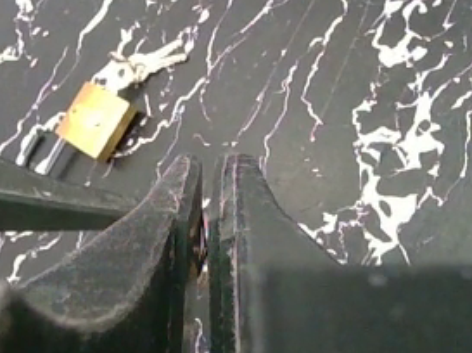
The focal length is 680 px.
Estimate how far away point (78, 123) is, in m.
0.424
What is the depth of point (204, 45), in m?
0.420
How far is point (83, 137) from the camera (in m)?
0.417
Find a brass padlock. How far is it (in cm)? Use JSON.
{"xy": [97, 118], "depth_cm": 41.8}
